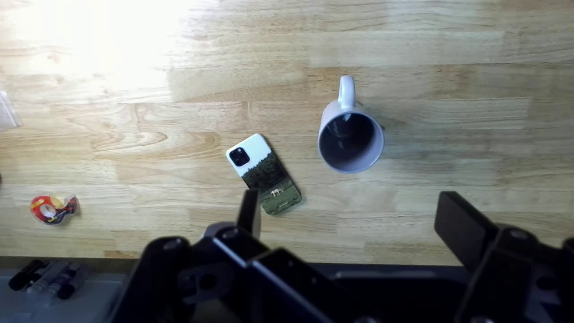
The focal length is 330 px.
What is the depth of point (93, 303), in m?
1.489
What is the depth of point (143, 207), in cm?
63.5
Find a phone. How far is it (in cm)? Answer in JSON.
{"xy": [264, 173], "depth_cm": 57.8}
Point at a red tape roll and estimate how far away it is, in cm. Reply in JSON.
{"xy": [48, 210], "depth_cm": 63.7}
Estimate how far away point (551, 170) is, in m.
0.547
